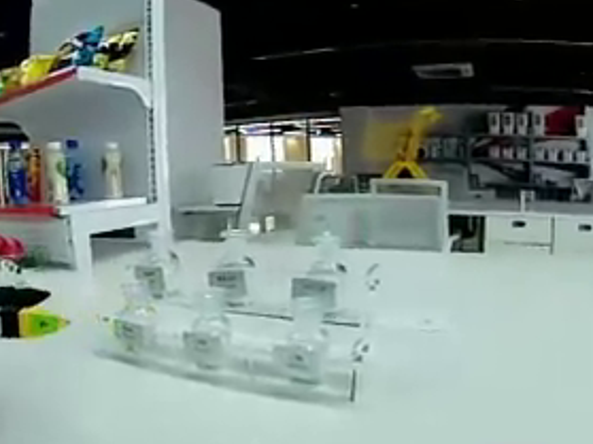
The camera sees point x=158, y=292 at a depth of 56 cm.
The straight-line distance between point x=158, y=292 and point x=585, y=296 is 77 cm.
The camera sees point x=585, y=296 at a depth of 74 cm.
